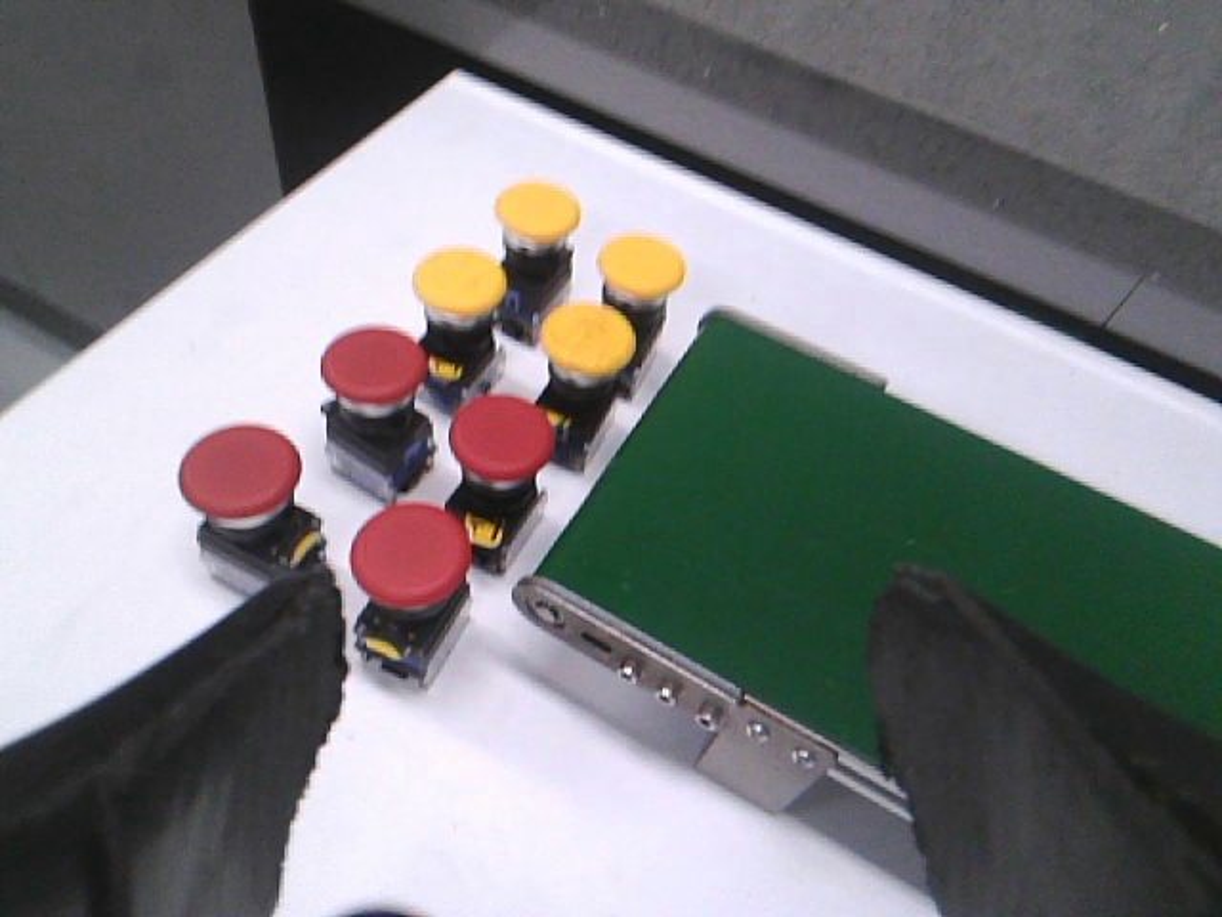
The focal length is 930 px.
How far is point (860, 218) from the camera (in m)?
0.538
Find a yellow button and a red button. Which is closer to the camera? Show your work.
Yellow button: at (461, 281), depth ≈ 38.4 cm
Red button: at (413, 549), depth ≈ 30.5 cm
Compare the depths: 30.5 < 38.4
Closer: red button
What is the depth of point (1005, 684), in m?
0.089
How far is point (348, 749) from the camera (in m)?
0.336
